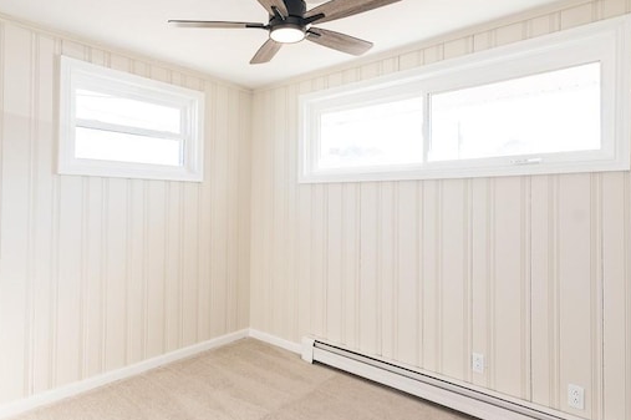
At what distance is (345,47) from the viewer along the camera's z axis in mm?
2238

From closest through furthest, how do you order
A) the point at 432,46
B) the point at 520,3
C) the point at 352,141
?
the point at 520,3
the point at 432,46
the point at 352,141

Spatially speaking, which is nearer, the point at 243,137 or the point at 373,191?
the point at 373,191

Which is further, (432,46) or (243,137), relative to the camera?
(243,137)

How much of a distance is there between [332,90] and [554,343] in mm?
2342

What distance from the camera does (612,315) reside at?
7.42 ft

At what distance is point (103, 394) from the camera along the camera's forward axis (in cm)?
275

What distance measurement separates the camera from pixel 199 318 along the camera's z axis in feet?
11.8

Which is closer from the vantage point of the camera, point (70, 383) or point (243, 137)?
point (70, 383)

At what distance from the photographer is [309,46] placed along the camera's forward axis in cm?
293

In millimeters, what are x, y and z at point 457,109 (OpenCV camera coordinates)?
(969, -695, 2867)

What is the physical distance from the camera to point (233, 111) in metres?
3.86

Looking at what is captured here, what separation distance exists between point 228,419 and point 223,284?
1466 mm

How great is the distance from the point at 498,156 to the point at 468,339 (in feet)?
3.90

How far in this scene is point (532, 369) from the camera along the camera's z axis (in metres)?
2.50

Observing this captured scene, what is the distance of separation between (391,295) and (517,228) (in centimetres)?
99

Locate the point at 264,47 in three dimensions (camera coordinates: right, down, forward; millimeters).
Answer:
(-278, -872, 2174)

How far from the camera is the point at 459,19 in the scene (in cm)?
256

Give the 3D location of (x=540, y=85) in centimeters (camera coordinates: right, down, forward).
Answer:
(135, -75, 255)

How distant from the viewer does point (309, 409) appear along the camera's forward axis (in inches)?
105

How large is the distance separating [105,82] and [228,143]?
1197mm

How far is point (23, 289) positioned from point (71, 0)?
1.78 metres

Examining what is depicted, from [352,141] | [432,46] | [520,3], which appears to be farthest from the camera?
[352,141]
